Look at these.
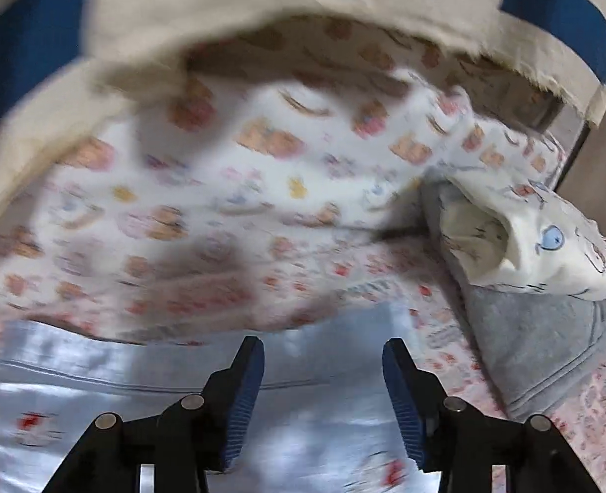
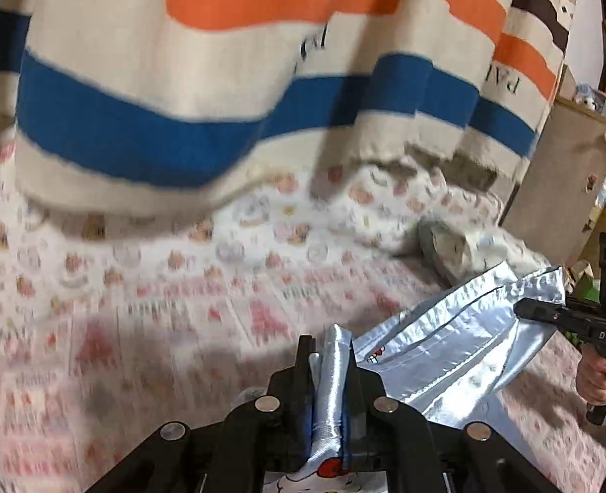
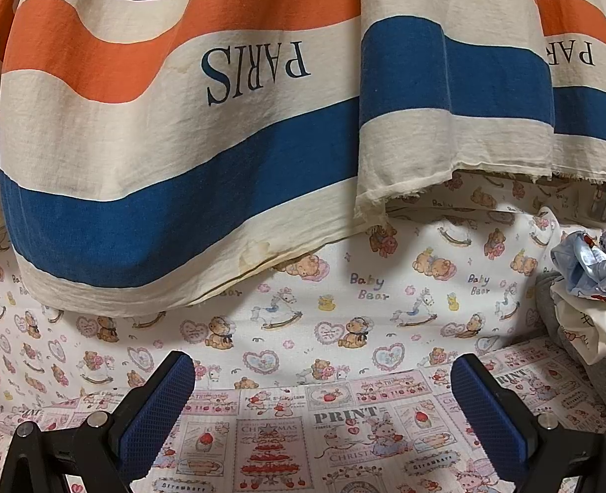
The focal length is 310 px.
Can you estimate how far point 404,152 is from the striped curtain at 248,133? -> 10.7 centimetres
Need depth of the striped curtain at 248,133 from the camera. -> 20.1 centimetres
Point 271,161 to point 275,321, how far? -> 14.3 centimetres
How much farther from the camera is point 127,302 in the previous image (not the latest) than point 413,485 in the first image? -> 14.0 centimetres
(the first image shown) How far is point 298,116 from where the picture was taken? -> 19.7 centimetres
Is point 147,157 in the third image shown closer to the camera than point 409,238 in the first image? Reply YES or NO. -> YES
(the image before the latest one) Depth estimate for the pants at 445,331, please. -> 18.4 centimetres
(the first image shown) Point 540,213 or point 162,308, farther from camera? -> point 162,308
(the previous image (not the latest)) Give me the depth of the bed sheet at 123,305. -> 26.0 centimetres
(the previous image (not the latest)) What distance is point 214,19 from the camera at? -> 17.8 centimetres
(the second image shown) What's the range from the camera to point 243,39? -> 18.4 centimetres
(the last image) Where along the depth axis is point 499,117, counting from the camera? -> 18.5 centimetres
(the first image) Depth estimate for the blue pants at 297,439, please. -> 14.2 centimetres
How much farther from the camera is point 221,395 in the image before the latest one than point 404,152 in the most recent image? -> 5.7 centimetres
